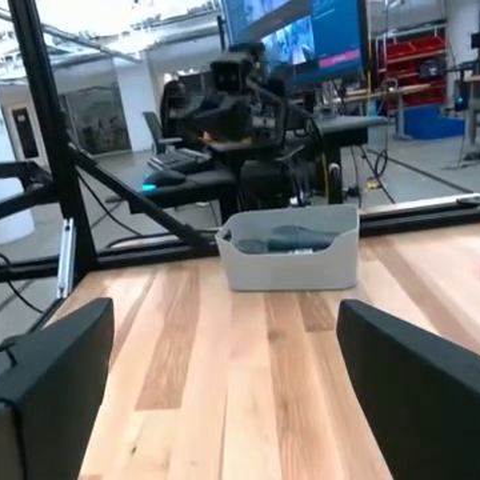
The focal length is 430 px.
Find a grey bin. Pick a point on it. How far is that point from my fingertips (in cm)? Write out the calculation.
Where the fingertips would meet: pixel (228, 315), depth ≈ 10.9 cm
Grey bin: pixel (306, 268), depth ≈ 58.9 cm
Forward = object depth − fingertip depth = 58.9 − 10.9 = 48.0 cm
Right of the fingertips ≈ 15.2 cm
Down from the fingertips ≈ 1.8 cm
Straight-line distance = √(forward² + right² + down²) = √(48.0² + 15.2² + 1.8²) = 50.4 cm
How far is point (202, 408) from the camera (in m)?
0.401
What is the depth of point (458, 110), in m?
5.297
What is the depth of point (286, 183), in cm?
72.7
